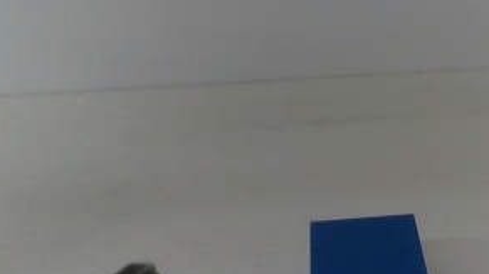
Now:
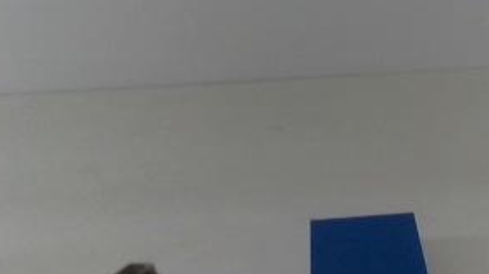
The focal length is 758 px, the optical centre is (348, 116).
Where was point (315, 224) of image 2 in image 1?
[315, 226]
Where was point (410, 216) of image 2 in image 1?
[411, 217]
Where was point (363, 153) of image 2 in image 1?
[364, 155]
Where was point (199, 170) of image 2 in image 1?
[199, 172]
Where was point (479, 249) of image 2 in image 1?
[480, 251]
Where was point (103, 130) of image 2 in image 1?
[103, 131]
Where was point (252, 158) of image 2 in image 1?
[253, 160]
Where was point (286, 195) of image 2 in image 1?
[286, 197]
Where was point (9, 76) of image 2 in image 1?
[9, 77]
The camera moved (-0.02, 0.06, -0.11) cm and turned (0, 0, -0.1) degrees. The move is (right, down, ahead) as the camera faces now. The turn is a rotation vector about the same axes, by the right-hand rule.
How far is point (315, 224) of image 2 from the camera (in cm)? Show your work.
Same point in image 1: (315, 226)
Lens distortion: small
With the camera's turn undone = (315, 226) rotated by (0, 0, 0.1) degrees = (315, 226)
Parallax in y = 226 − 224 = 2 px, too small to triangulate
Depth by eye ≈ 35.7 cm
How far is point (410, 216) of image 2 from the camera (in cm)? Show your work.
Same point in image 1: (411, 217)
Lens distortion: small
With the camera's turn undone = (411, 217) rotated by (0, 0, 0.1) degrees = (411, 217)
Parallax in x = 411 − 410 = 1 px, too small to triangulate
Depth by eye ≈ 36.5 cm
